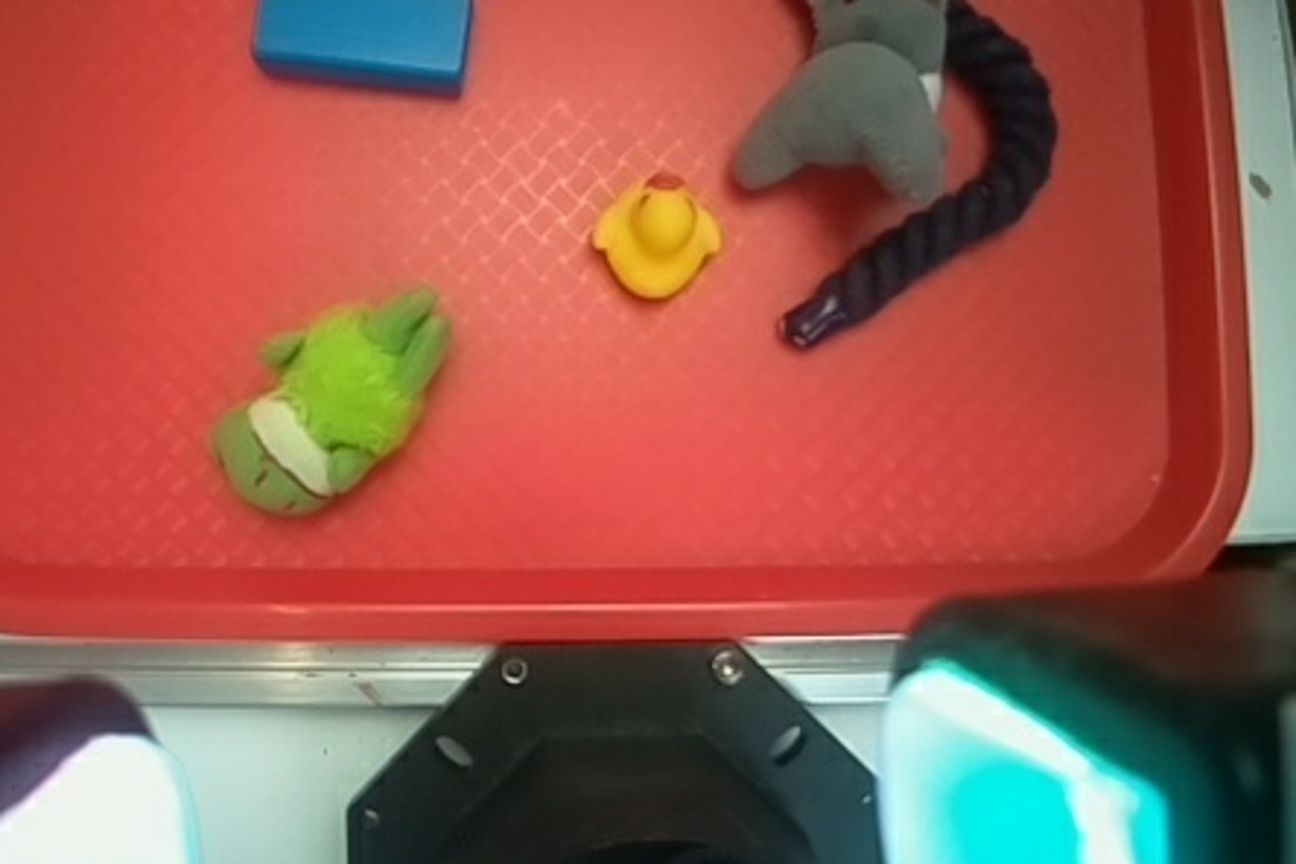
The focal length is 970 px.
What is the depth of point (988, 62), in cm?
27.8
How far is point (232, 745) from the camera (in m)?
0.273
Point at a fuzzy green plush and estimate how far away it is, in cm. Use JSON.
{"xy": [337, 410], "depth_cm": 24.8}
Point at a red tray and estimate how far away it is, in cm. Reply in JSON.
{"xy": [74, 509], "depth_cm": 27.4}
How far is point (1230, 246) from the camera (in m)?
0.278
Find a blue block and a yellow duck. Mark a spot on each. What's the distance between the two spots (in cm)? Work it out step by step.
Blue block: at (366, 30), depth ≈ 27.2 cm
Yellow duck: at (655, 240), depth ≈ 26.4 cm
Difference in the image plane ≈ 10.2 cm
Depth difference = 27.2 − 26.4 = 0.8 cm
Total distance = √(difference in the image plane² + depth difference²) = √(10.2² + 0.8²) = 10.2 cm
